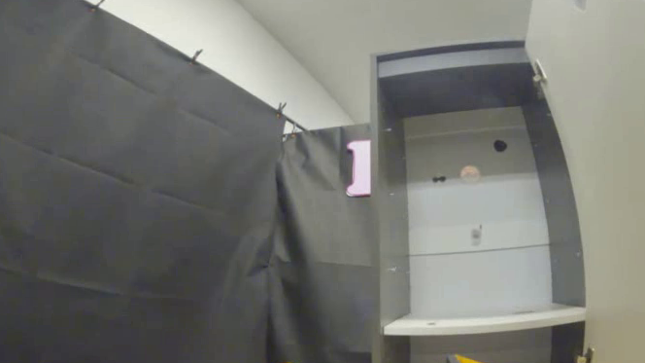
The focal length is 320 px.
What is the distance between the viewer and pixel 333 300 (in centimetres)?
113.2

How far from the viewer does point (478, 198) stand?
763 mm

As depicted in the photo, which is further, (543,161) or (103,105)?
(103,105)

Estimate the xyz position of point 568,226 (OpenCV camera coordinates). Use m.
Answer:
(0.503, 0.097, 0.488)

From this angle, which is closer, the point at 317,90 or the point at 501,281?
the point at 501,281

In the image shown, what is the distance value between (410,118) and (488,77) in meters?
0.318

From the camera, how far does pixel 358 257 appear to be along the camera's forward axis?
1195mm

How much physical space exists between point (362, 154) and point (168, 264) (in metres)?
1.032

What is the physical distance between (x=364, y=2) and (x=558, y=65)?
92.15 inches

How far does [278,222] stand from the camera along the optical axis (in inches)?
55.89

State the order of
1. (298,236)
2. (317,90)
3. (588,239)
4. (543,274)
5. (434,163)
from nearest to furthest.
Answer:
(588,239) < (543,274) < (434,163) < (298,236) < (317,90)

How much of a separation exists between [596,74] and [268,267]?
4.356 feet

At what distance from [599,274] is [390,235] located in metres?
0.405

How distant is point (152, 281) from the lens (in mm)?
898

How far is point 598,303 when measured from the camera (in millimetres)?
294

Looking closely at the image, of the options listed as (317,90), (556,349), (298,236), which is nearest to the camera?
(556,349)

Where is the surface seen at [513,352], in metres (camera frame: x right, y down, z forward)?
(0.459, 0.478, 0.550)

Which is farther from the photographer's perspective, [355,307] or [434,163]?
[355,307]

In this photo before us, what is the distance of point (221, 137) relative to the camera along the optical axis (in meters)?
1.368

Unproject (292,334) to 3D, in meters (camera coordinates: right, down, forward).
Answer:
(-0.138, 0.698, 1.126)

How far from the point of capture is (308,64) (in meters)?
3.141

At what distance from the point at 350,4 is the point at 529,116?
7.237ft

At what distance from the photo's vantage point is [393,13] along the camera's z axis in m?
2.286
